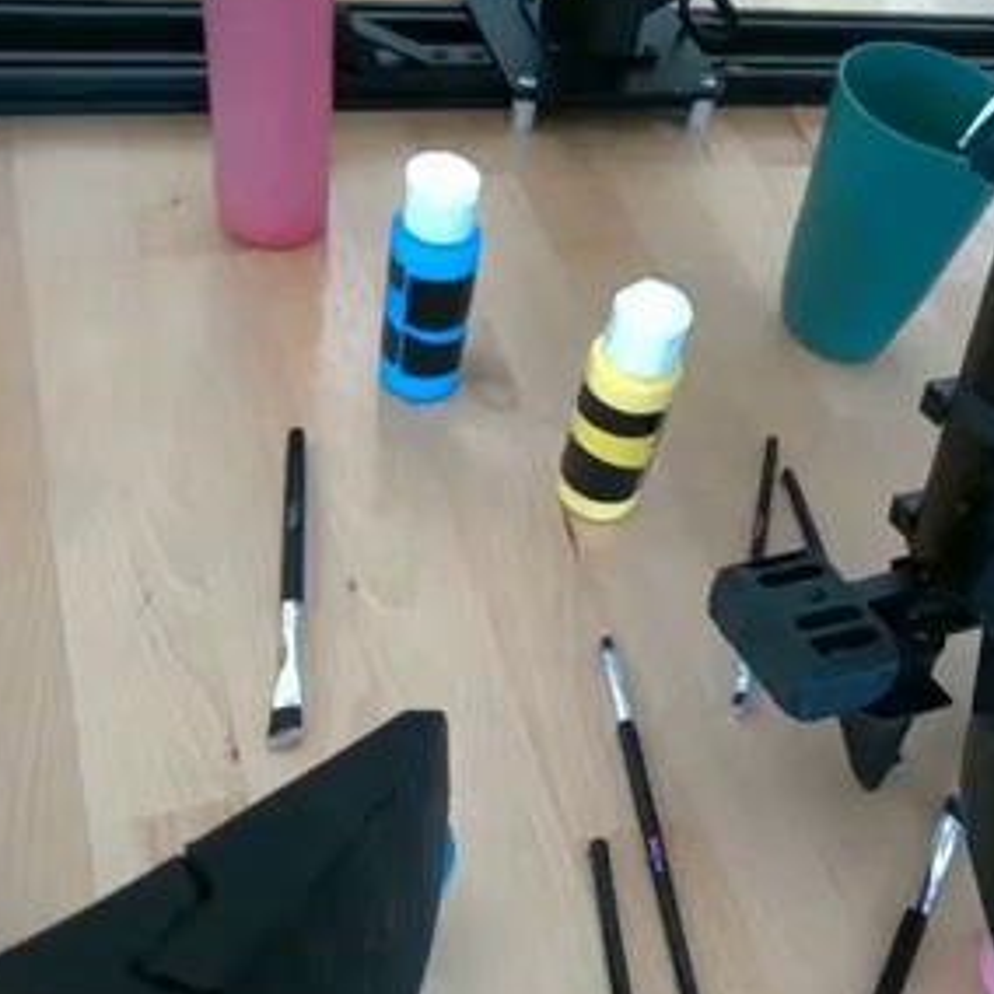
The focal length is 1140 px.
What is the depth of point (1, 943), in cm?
31.7
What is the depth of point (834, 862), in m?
0.385
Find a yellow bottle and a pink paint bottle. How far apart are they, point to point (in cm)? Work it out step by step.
Yellow bottle: pixel (635, 369), depth ≈ 39.2 cm
Pink paint bottle: pixel (271, 54), depth ≈ 44.0 cm
Offset across the image ≈ 19.2 cm
Depth offset = 44.0 − 39.2 = 4.8 cm
Total distance = √(offset across the image² + depth offset²) = √(19.2² + 4.8²) = 19.8 cm
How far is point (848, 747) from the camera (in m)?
0.396
